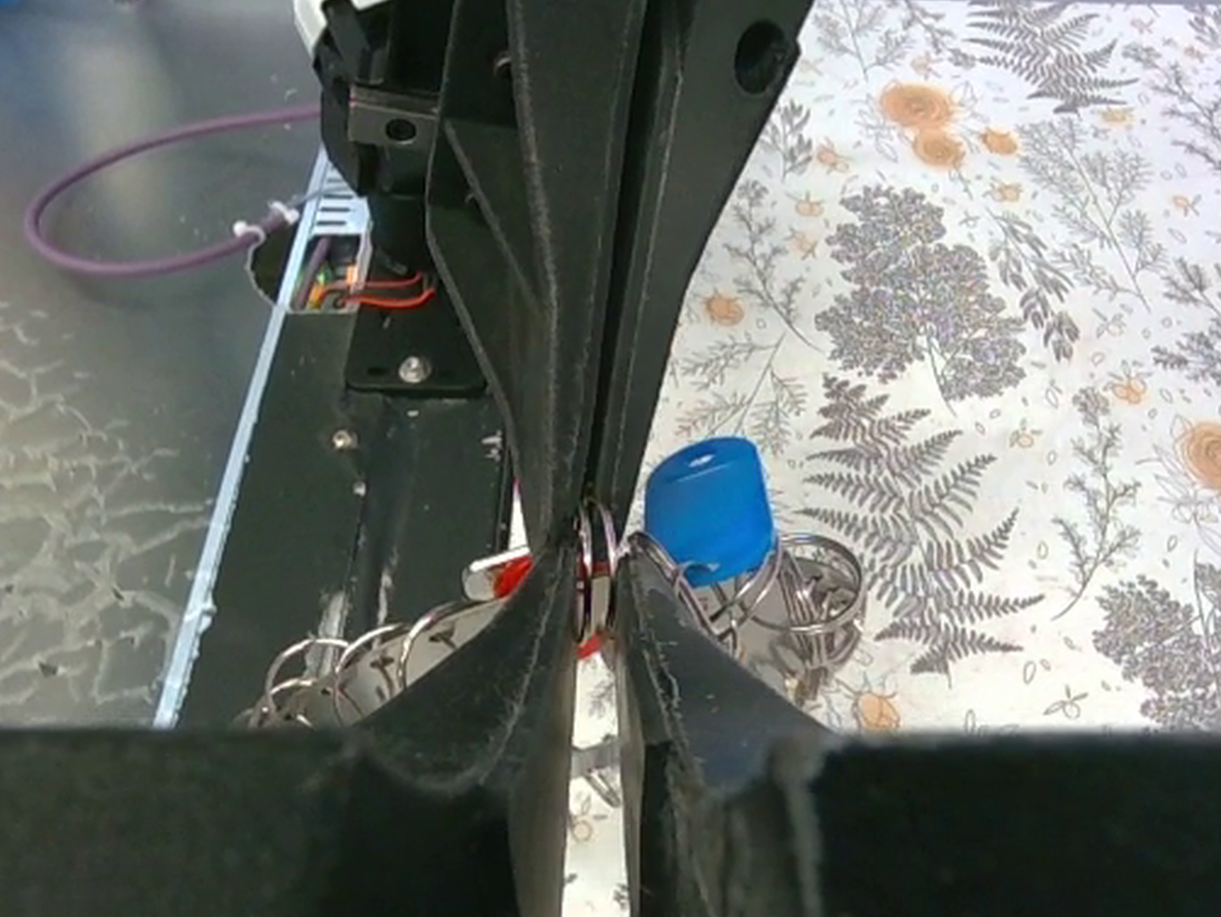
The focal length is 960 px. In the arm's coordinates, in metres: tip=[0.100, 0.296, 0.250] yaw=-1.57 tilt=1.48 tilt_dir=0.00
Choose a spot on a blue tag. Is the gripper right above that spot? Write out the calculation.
Blue tag: pixel (706, 494)
Spot straight below the gripper: (611, 885)
Error right in the image ≈ 0.018 m
Error up in the image ≈ 0.014 m
Image right, in the arm's axes = (cos(yaw), sin(yaw)) = (cos(-1.57), sin(-1.57)) = (0.001, -1.000)
Image up, in the arm's axes = (-sin(yaw), cos(yaw)) = (1.000, 0.001)
Move = error right × image right + error up × image up = 0.018 × (0.001, -1.000) + 0.014 × (1.000, 0.001) = (0.014, -0.018) m
New position = tip + move = (0.100, 0.296) + (0.014, -0.018) = (0.114, 0.278) m
Distance to move = √(0.014² + (-0.018)²) = 0.023 m
Lined up (within 0.02 m)? 0.023 ≥ 0.02, so no
